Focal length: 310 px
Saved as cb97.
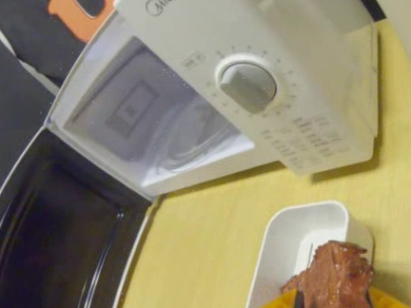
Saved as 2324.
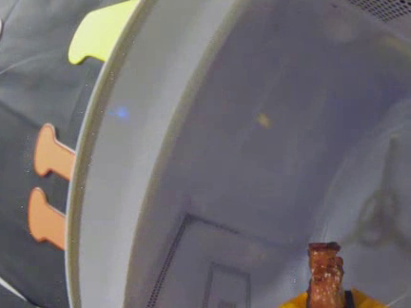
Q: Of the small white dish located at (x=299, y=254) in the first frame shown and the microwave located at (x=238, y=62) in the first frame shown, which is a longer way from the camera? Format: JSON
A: {"answer": "small white dish"}
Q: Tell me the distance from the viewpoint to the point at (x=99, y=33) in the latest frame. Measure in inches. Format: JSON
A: {"answer_in": 23.2}
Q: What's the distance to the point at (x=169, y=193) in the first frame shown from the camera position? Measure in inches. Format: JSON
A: {"answer_in": 21.3}
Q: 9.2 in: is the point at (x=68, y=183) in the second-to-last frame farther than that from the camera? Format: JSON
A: {"answer": true}
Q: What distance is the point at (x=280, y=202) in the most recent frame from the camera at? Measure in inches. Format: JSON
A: {"answer_in": 14.9}
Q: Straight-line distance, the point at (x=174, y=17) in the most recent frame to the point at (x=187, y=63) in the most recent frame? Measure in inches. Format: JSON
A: {"answer_in": 0.8}
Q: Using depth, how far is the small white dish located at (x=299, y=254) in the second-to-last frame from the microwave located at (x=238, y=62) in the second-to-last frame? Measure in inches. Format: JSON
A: {"answer_in": 6.8}
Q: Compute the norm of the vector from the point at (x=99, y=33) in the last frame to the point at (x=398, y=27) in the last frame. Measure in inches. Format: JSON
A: {"answer_in": 24.1}
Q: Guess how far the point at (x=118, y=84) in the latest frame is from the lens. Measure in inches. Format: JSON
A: {"answer_in": 4.1}
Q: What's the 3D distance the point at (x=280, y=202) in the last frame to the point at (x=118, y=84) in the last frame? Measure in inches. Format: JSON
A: {"answer_in": 12.5}
